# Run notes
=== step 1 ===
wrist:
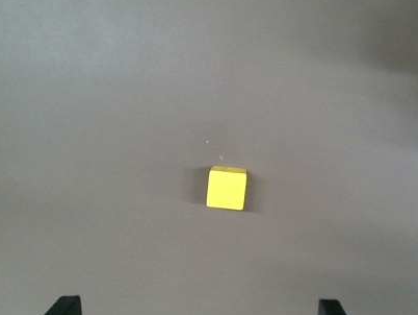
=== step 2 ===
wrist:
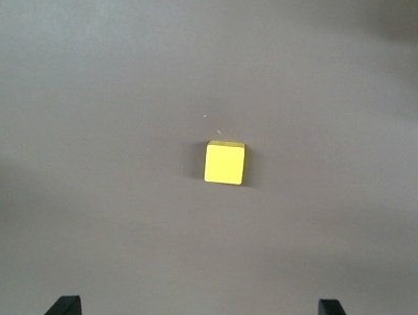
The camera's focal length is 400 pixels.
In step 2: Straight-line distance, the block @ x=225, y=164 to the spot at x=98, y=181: 8 inches.
